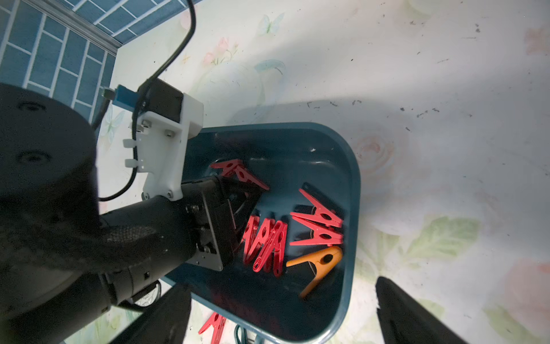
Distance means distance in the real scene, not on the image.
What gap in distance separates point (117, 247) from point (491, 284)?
24.8 centimetres

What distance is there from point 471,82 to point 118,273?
303mm

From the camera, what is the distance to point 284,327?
0.16 m

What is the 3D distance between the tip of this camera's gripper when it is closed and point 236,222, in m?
0.08

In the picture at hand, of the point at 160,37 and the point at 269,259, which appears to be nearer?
the point at 269,259

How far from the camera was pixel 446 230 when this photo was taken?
16.2cm

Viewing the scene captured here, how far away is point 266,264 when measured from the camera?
22.3cm

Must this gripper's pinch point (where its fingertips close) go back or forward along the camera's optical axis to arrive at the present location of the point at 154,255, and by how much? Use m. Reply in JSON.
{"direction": "forward", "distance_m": 0.037}

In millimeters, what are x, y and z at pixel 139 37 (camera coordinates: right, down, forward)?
(-361, -344, 504)

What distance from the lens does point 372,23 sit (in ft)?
0.72

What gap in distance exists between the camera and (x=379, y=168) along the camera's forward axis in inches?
7.61

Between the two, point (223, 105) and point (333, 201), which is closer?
point (333, 201)

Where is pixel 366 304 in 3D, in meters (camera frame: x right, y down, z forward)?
(0.082, 0.109, 0.180)

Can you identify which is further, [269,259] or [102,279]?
[269,259]

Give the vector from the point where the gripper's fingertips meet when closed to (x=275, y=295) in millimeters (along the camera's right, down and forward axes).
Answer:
(-3, 65, 109)

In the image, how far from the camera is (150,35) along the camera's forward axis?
47.8cm

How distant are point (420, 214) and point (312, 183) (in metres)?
0.10

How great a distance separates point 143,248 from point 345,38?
0.28 meters

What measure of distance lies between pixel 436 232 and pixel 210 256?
191 mm

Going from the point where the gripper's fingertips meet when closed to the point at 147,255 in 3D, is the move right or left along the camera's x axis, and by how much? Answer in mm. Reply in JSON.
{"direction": "left", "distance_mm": 74}

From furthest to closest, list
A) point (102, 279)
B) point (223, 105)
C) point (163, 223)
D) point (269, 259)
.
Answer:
point (223, 105), point (269, 259), point (163, 223), point (102, 279)

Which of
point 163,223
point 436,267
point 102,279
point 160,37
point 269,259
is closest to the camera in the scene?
point 102,279

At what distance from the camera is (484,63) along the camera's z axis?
0.17 m

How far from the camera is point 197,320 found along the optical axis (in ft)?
0.88

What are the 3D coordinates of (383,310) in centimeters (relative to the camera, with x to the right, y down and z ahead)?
(4.6, 5.3, 8.3)

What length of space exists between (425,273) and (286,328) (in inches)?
4.91

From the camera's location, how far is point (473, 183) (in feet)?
0.52
